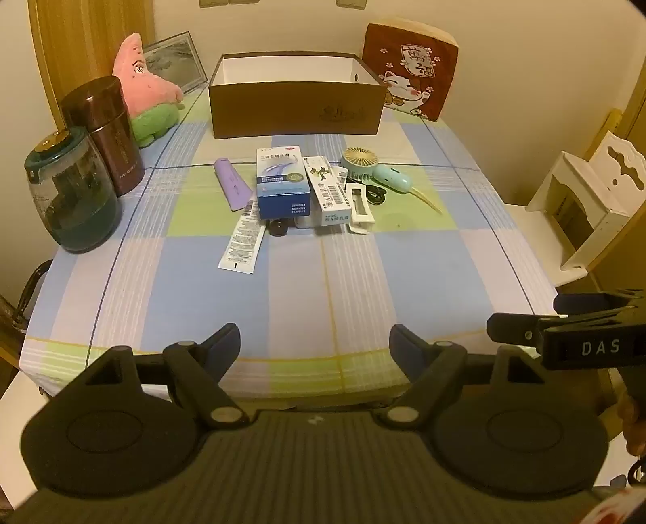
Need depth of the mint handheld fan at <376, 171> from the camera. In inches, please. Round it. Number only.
19

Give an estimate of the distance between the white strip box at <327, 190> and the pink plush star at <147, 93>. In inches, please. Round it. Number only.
16

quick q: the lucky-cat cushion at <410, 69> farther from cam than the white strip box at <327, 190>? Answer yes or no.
Yes

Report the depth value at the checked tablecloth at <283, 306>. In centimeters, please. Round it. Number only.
34

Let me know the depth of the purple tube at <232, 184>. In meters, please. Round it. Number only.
0.45

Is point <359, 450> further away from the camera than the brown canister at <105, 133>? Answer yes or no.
No

